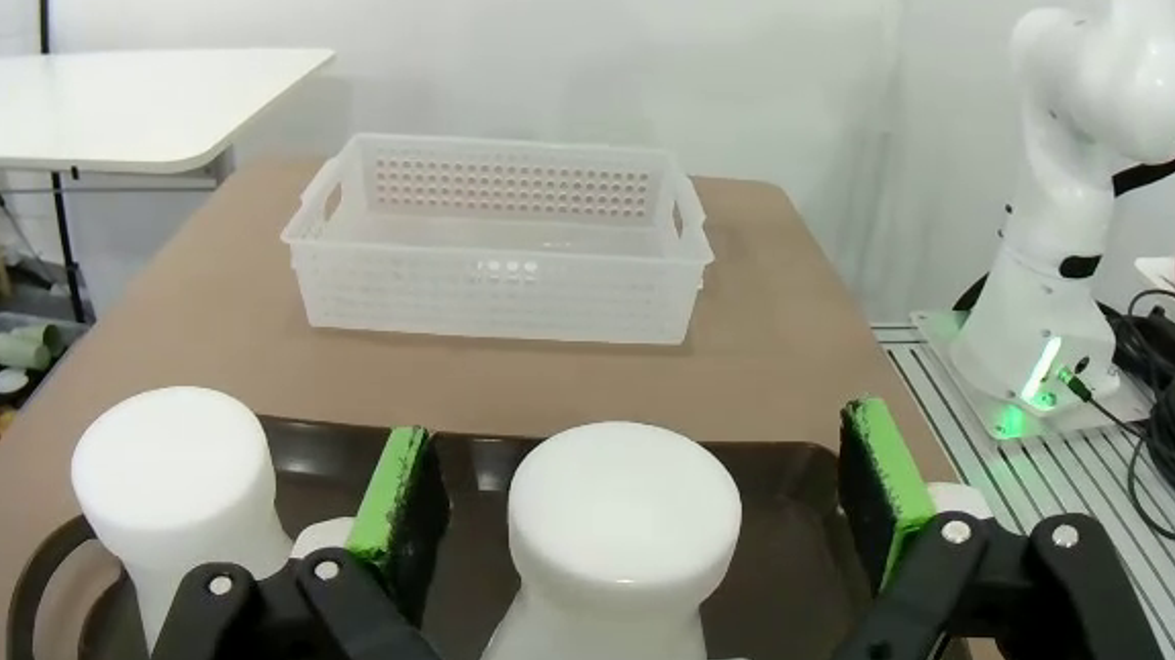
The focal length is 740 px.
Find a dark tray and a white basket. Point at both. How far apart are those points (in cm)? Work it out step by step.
Dark tray: pixel (793, 595), depth ≈ 31.9 cm
White basket: pixel (575, 207), depth ≈ 67.0 cm
Offset across the image ≈ 22.8 cm
Depth offset = 67.0 − 31.9 = 35.1 cm
Straight-line distance = √(offset across the image² + depth offset²) = √(22.8² + 35.1²) = 41.9 cm
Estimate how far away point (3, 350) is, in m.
1.396
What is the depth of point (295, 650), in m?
0.091
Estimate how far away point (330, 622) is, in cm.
8.3
